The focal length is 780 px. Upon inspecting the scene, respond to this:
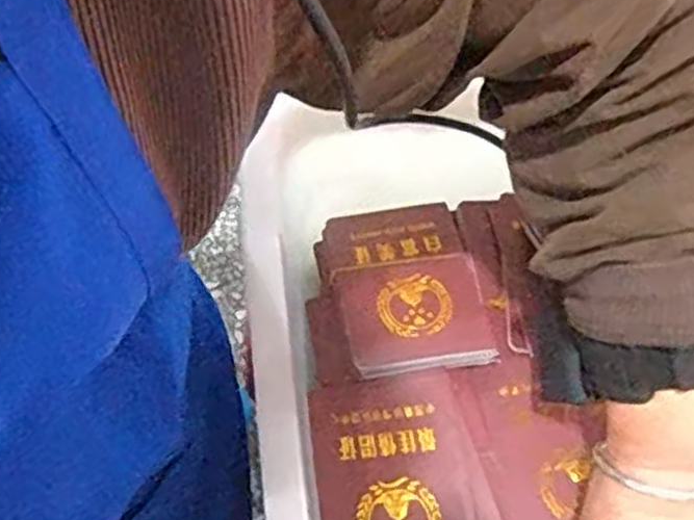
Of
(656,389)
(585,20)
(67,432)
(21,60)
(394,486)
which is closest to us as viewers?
(21,60)

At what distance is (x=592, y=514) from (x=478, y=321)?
137 mm

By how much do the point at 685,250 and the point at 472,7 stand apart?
5.53 inches

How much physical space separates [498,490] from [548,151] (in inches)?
8.06

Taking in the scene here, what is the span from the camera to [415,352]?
0.475 metres

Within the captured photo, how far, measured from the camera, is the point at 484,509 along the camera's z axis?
1.426 feet

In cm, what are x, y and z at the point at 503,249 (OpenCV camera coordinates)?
(10.4, -0.7, 53.2)

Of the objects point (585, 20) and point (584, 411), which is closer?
point (585, 20)

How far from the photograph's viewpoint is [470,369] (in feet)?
1.565

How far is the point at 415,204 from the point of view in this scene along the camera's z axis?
1.765 ft

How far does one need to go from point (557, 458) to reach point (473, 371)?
0.067 metres

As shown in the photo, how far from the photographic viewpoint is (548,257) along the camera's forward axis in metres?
0.350

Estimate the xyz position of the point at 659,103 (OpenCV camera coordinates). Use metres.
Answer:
(0.116, -0.058, 0.300)

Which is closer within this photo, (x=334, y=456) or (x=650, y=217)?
(x=650, y=217)

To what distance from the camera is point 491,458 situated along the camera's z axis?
45.0 centimetres

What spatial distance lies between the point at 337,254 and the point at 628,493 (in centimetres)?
23.0

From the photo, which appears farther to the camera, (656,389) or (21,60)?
(656,389)

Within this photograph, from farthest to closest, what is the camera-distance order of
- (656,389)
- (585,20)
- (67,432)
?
(656,389) → (67,432) → (585,20)

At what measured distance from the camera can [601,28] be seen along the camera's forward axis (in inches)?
10.78

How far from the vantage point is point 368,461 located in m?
0.448

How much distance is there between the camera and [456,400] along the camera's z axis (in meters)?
0.464

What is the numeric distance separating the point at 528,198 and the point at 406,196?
18.4cm

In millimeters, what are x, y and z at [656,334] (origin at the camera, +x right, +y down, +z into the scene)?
(130, 32, 340)
